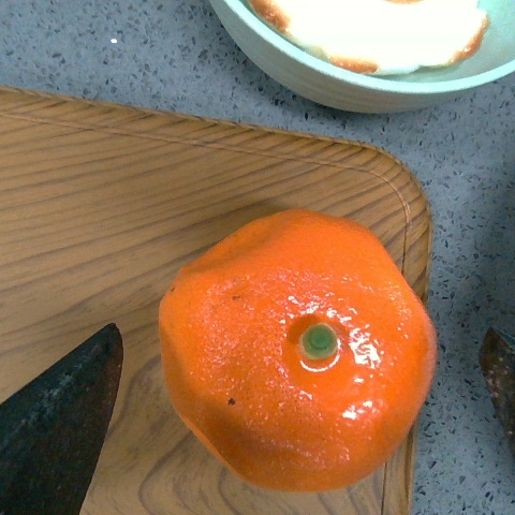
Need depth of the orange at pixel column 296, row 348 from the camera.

About 93 mm.

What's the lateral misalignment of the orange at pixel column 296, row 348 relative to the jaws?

My estimate is 2 mm left.

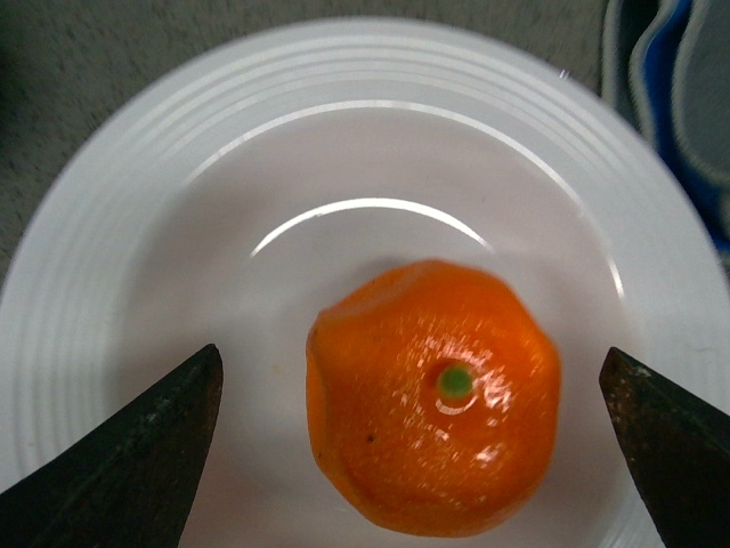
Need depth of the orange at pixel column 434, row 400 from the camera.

About 100 mm.

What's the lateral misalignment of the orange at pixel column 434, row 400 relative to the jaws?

My estimate is 5 mm right.

